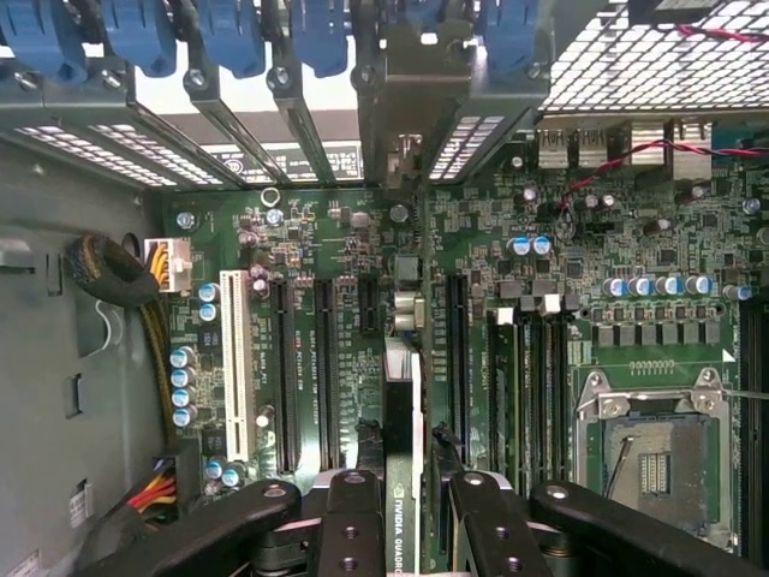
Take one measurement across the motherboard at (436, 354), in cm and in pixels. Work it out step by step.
Actual size: about 27.3 cm
Edge pixels: (174, 370), (745, 337)
Apparent size = sqrt((745 - 174)^2 + (370 - 337)^2) = 572 px
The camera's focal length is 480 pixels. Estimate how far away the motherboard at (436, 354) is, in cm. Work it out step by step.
Depth = focal length * actual size / apparent size = 480 * 27.3 / 572 = 22.9 cm
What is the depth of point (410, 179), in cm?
20.7
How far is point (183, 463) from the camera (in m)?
0.206
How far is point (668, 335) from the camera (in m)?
0.223
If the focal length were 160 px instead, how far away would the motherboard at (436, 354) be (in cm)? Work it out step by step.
Depth = focal length * actual size / apparent size = 160 * 27.3 / 572 = 7.6 cm
